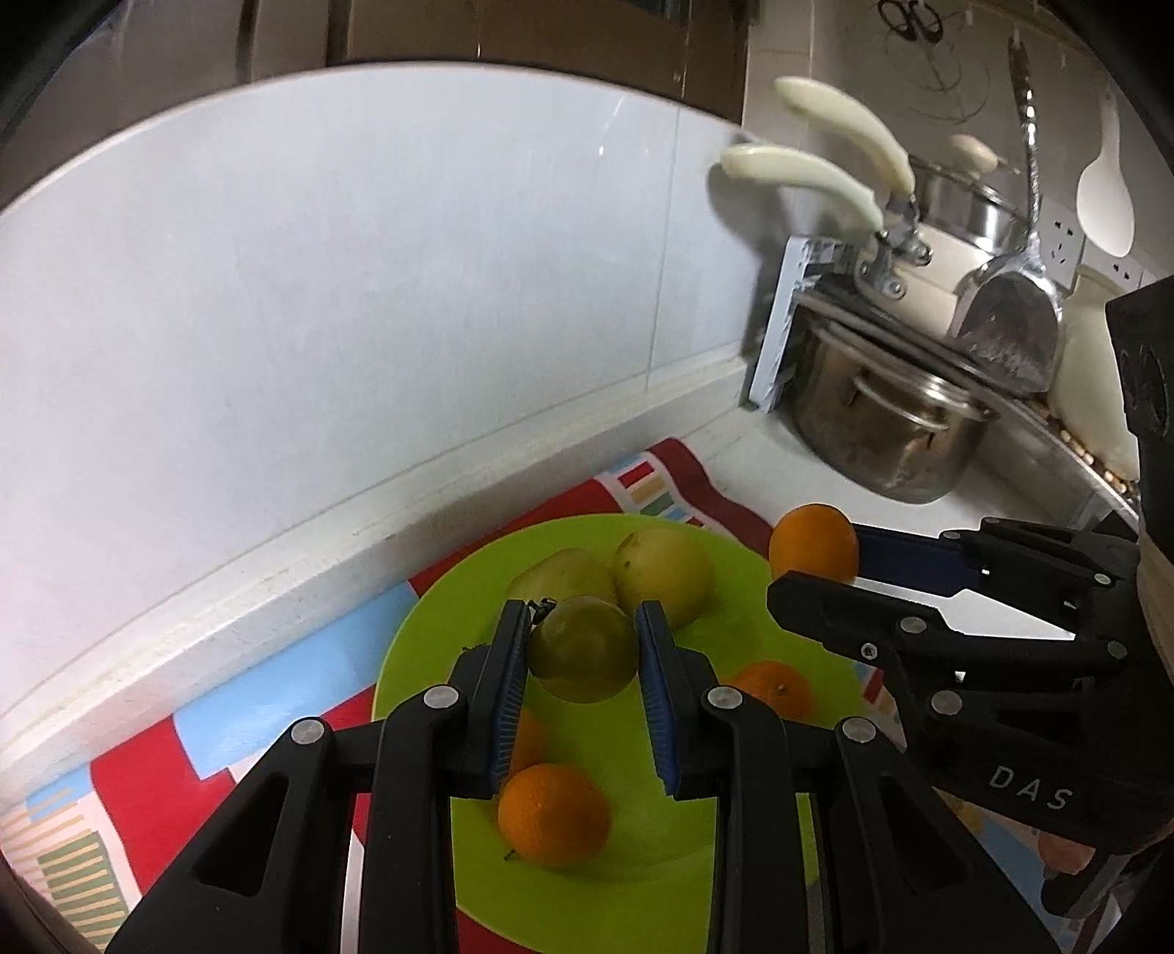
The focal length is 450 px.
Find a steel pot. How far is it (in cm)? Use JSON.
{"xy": [886, 422], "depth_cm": 27.8}
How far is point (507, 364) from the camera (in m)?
0.219
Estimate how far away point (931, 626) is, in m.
0.078
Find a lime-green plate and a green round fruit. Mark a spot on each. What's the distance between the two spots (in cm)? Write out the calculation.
Lime-green plate: pixel (658, 836), depth: about 14.1 cm
Green round fruit: pixel (585, 650), depth: about 10.2 cm
Gap across the image: about 10.4 cm
Depth gap = 14.1 - 10.2 = 3.9 cm
Distance = sqrt(gap across the image^2 + depth gap^2) = sqrt(10.4^2 + 3.9^2) = 11.1 cm
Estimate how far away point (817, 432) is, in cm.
33.9
